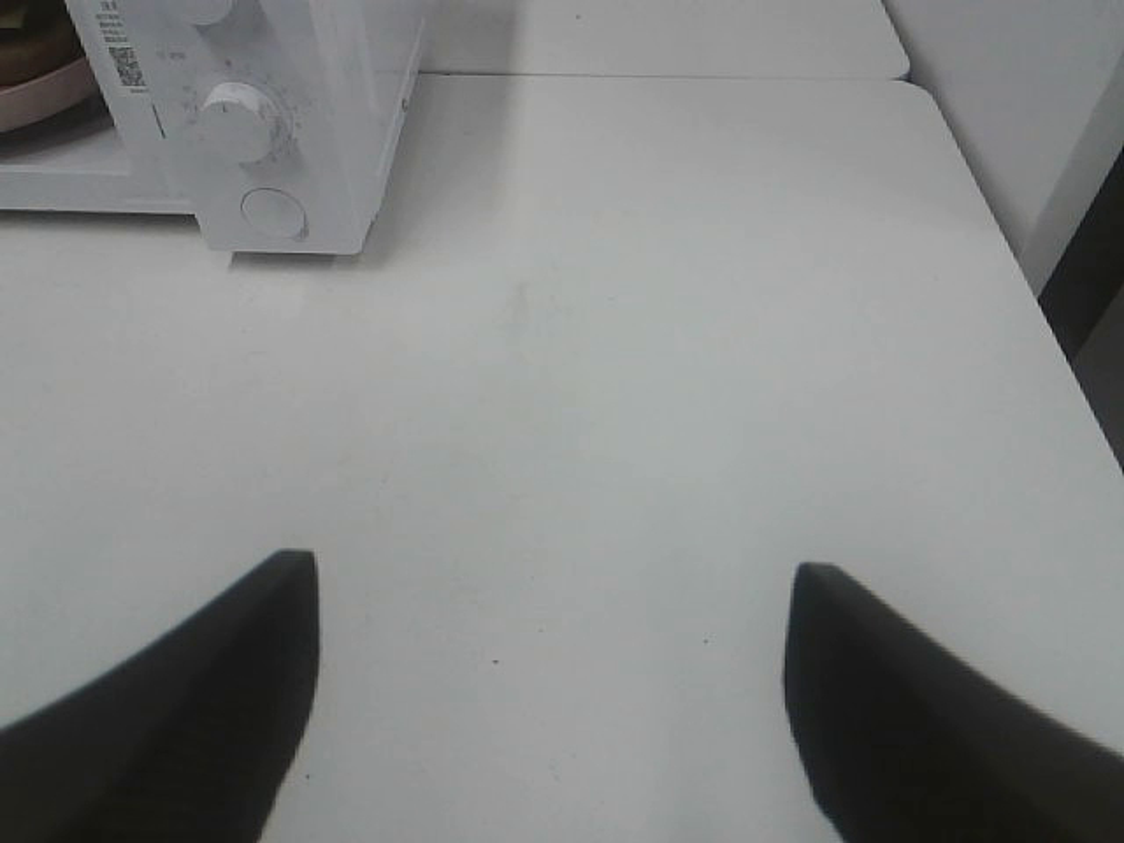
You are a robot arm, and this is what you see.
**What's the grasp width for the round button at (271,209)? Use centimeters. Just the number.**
3.5

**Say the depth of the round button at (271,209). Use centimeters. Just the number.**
50.0

